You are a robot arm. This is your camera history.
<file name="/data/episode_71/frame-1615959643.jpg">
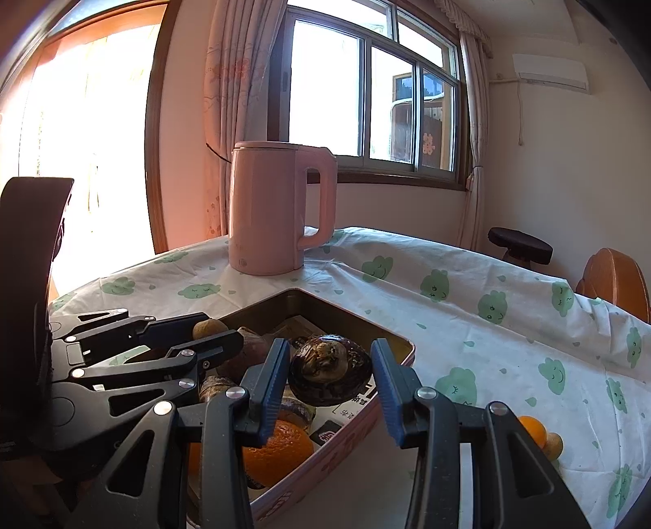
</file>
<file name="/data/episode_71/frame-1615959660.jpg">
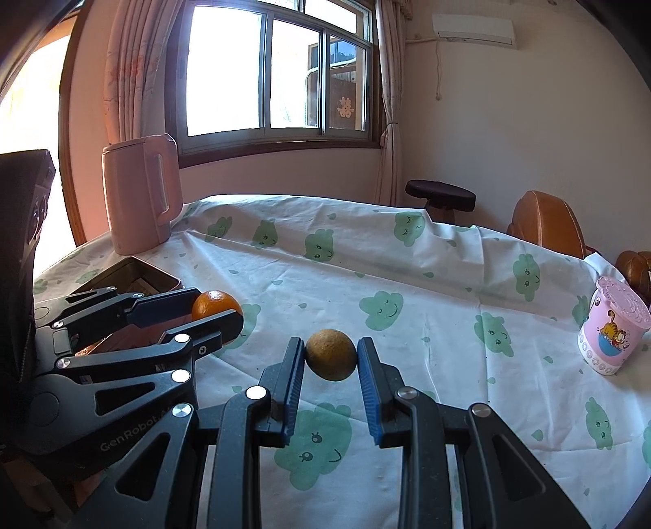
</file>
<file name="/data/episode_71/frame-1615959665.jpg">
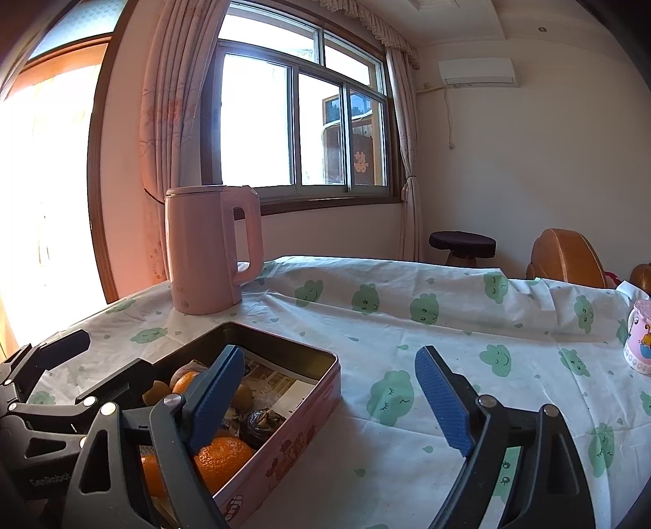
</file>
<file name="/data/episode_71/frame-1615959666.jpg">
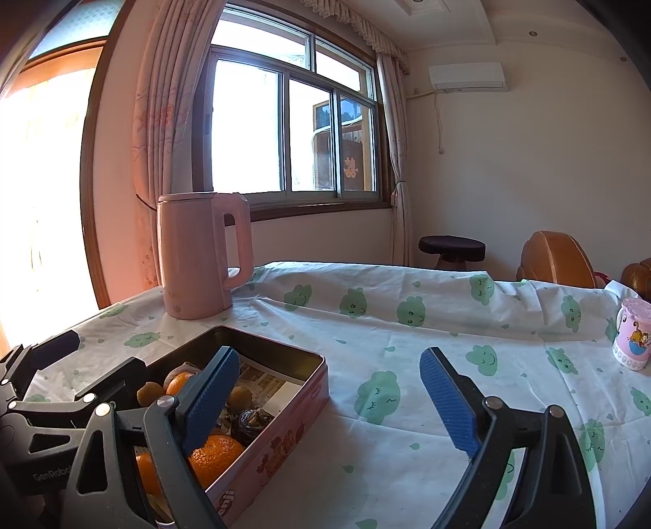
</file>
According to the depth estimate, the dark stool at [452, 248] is 1.778 m from the camera.
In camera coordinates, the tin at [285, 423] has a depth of 0.155 m.
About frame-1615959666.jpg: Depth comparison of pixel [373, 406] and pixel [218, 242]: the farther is pixel [218, 242].
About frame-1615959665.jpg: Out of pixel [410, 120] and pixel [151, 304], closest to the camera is pixel [151, 304].
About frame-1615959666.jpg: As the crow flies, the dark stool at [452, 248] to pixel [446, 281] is 1.633 m.
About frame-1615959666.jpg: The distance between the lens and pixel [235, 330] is 0.268 m.
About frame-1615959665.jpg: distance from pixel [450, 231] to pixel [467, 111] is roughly 1.262 m
